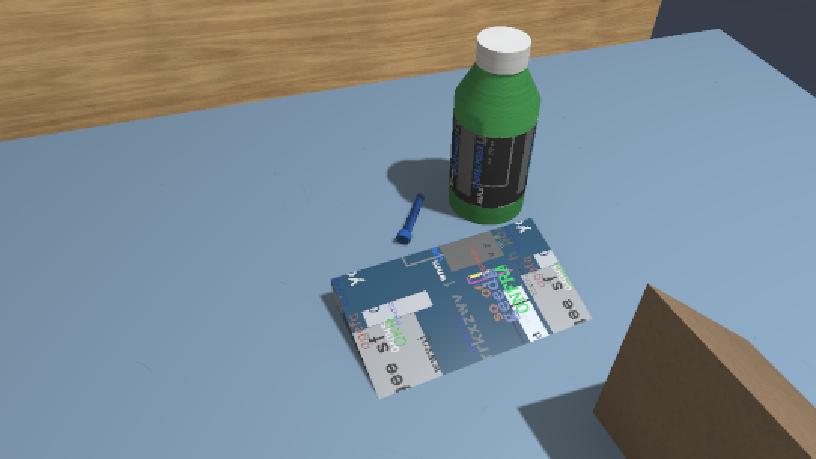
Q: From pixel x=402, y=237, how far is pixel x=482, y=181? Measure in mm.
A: 60
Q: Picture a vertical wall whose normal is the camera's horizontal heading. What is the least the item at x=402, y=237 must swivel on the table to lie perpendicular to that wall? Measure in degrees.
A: 16
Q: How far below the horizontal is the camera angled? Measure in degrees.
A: 44
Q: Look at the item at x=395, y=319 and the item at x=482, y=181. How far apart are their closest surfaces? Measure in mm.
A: 17
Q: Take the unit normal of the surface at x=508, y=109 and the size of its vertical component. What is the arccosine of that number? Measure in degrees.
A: 61
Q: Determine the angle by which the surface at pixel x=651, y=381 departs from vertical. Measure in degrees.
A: 0
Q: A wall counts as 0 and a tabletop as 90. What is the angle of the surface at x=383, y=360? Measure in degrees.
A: 77
